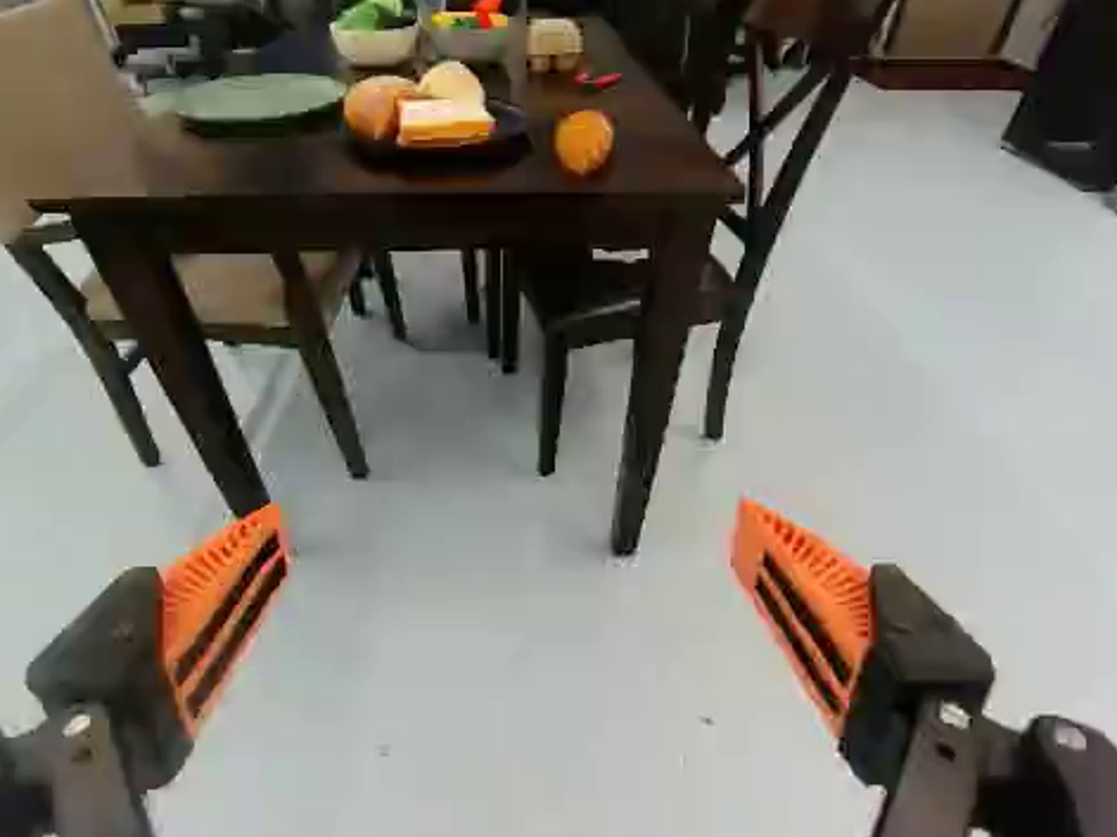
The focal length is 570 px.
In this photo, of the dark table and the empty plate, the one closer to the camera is the dark table.
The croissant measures 69 millimetres across.
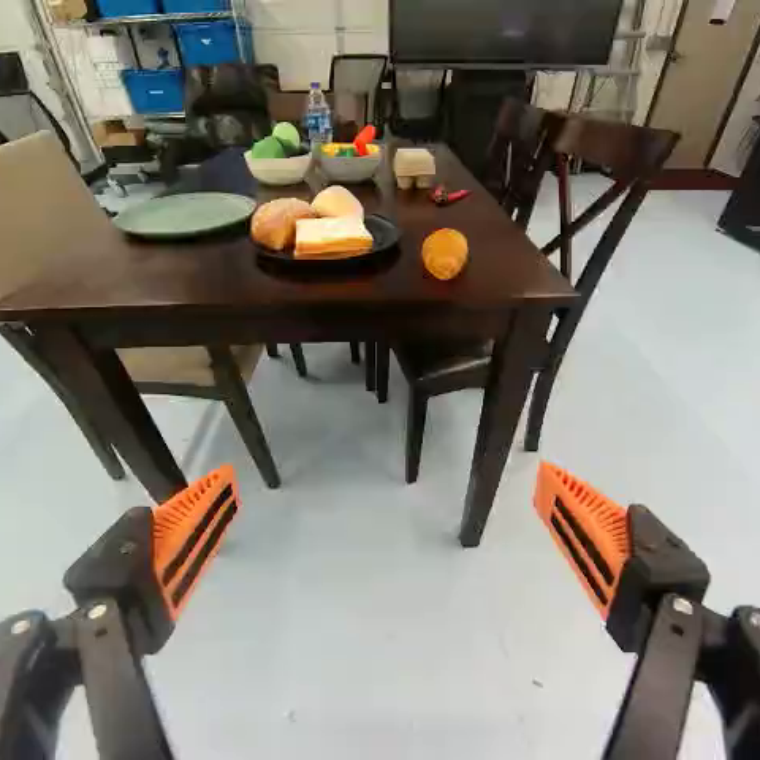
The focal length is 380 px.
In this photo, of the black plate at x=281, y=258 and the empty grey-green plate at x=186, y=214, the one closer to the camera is the black plate.
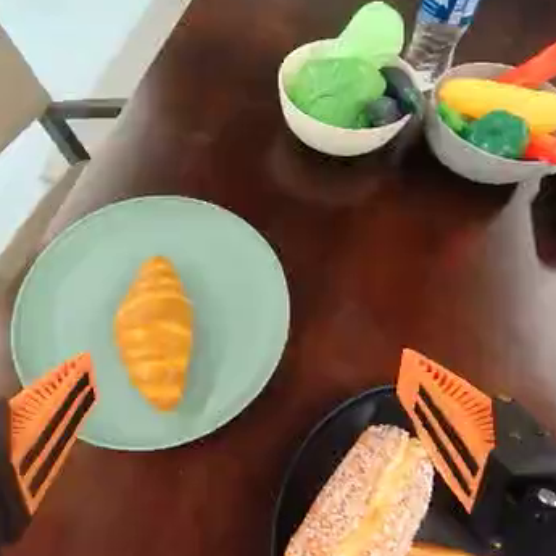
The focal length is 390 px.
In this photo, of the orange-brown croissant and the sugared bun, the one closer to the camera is the sugared bun.
